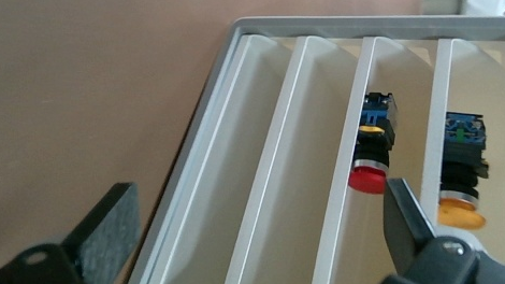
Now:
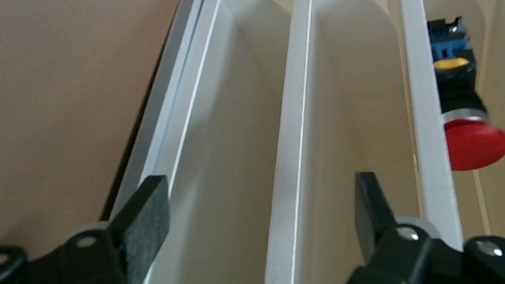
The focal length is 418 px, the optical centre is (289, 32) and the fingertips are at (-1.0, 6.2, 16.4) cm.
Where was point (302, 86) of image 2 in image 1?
[280, 127]
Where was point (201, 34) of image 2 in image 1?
[232, 72]
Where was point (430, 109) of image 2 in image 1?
[346, 157]
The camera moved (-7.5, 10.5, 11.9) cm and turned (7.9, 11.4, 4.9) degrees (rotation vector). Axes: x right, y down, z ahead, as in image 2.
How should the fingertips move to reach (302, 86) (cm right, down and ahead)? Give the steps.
Same point in image 1: (280, 127)
Lens distortion: small
With the camera's turn undone = (280, 127) rotated by (-7.9, -11.4, -4.9) degrees = (204, 197)
Parallax in y = 197 - 86 = 111 px
Pixels from centre = 197 - 32 = 165 px
Depth = (focal length * move down - pixels from centre * move ahead) / parallax = (418 * 10.5 - 165 * 11.9) / 111 = (4389 - 1963.5) / 111 = 2425.5 / 111 = 21.9 cm
Right of the camera = (x - centre x) * depth / focal length = (302 - 289) * 21.9 / 418 = 0.7 cm
Down from the camera = (y - centre y) * depth / focal length = (86 - 32) * 21.9 / 418 = 2.8 cm
Offset = (right, down, depth) - fingertips = (0.7, 2.8, 21.9) - (-1.0, 6.2, 16.4) = (1.7, -3.4, 5.5) cm
Is that point where the fingertips would close? no
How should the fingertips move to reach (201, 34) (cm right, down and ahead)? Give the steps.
Same point in image 1: (232, 72)
Lens distortion: small
With the camera's turn undone = (232, 72) rotated by (-7.9, -11.4, -4.9) degrees = (148, 144)
Parallax in y = 144 - 34 = 110 px
Pixels from centre = 144 - 32 = 112 px
Depth = (focal length * move down - pixels from centre * move ahead) / parallax = (418 * 10.5 - 112 * 11.9) / 110 = (4389 - 1332.8) / 110 = 3056.2 / 110 = 27.8 cm
Right of the camera = (x - centre x) * depth / focal length = (201 - 289) * 27.8 / 418 = -5.9 cm
Down from the camera = (y - centre y) * depth / focal length = (34 - 32) * 27.8 / 418 = 0.1 cm
Offset = (right, down, depth) - fingertips = (-5.9, 0.1, 27.8) - (-1.0, 6.2, 16.4) = (-4.9, -6.1, 11.4) cm
Is that point where the fingertips would close? no
